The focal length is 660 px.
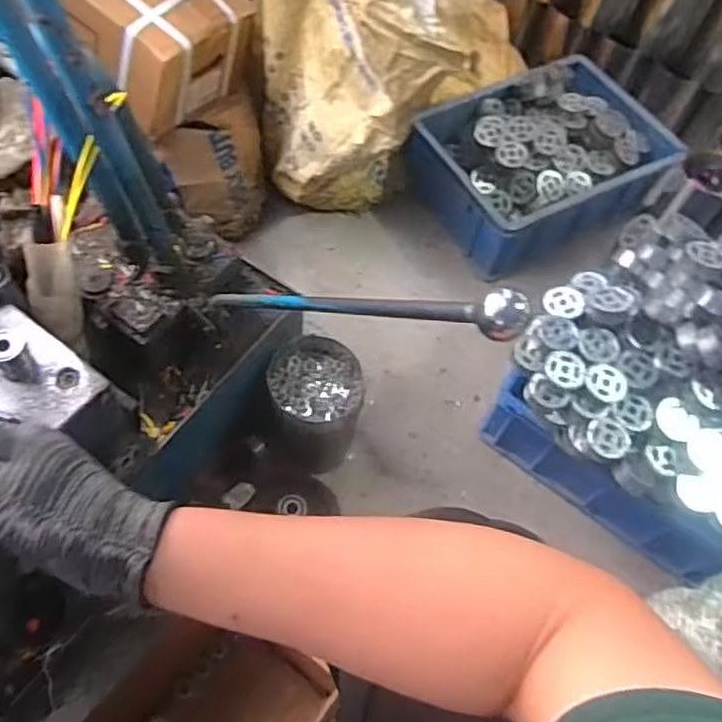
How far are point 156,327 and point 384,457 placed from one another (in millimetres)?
466

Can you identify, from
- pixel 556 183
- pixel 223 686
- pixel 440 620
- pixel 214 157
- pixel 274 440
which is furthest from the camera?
pixel 556 183

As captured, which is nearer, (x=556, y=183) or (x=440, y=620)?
(x=440, y=620)

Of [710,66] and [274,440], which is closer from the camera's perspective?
[274,440]

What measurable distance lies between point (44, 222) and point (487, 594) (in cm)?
53.8

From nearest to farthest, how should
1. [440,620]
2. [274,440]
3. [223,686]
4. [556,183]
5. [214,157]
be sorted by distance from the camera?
[440,620] < [223,686] < [274,440] < [214,157] < [556,183]

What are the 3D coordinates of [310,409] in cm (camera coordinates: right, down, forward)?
(-6.7, 6.4, 85.2)

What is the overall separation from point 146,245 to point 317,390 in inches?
11.53

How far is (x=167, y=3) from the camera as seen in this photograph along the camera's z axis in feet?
3.202

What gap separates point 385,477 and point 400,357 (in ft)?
0.707

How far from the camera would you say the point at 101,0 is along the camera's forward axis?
939 millimetres

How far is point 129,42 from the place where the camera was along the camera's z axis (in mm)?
929

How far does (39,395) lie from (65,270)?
6.48 inches

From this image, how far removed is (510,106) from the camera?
1285mm

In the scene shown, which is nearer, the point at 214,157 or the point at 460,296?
the point at 214,157

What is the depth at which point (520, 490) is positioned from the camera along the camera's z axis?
3.384ft

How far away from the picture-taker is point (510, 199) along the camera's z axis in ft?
3.918

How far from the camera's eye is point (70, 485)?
344 mm

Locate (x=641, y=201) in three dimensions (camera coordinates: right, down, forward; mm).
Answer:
(510, -288, 1269)

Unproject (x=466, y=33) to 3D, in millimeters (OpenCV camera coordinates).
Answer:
(201, -633, 1347)

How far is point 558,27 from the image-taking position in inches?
57.82

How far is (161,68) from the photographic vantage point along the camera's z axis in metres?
0.932

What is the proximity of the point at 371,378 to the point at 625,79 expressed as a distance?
2.851ft
